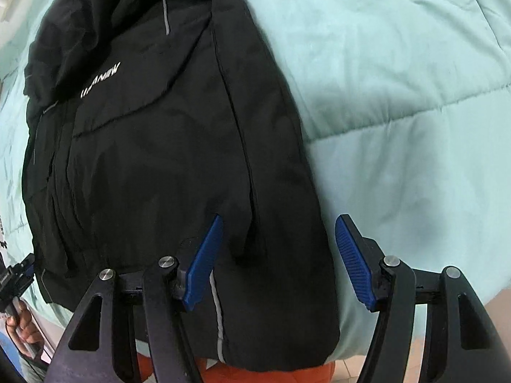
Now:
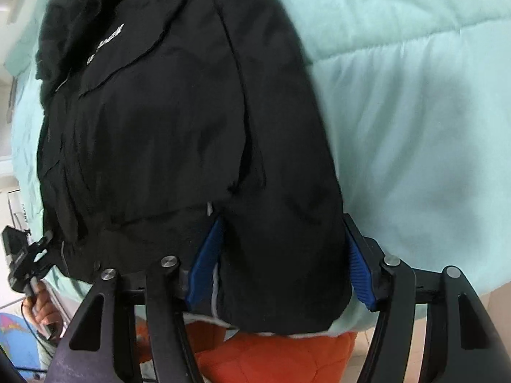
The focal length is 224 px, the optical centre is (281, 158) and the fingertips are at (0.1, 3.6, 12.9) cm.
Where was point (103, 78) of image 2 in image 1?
[100, 121]
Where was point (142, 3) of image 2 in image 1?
[142, 46]
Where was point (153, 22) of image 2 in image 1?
[154, 74]
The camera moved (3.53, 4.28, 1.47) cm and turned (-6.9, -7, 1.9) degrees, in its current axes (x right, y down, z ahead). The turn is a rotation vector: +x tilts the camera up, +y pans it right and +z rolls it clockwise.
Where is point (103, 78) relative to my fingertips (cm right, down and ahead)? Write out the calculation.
Match in image 1: (100, 121)
Lens distortion: too large to triangulate
Depth ≈ 16.9 cm
Right of the camera ≈ -19.0 cm
Down from the camera ≈ -8.5 cm
From the fingertips = (right, down, depth) − fingertips = (-19.0, -8.5, 16.9) − (0.1, 3.6, 12.9) = (-19.1, -12.1, 4.0) cm
Would closing now pinch that exact spot? no
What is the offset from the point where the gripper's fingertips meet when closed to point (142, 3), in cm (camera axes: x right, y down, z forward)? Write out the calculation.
Match in image 1: (142, 46)
Lens distortion: too large to triangulate
Depth ≈ 16.9 cm
Right of the camera ≈ -15.7 cm
Down from the camera ≈ -17.5 cm
From the fingertips = (right, down, depth) − fingertips = (-15.7, -17.5, 16.9) − (0.1, 3.6, 12.9) = (-15.8, -21.1, 4.0) cm
Would closing now pinch that exact spot? no
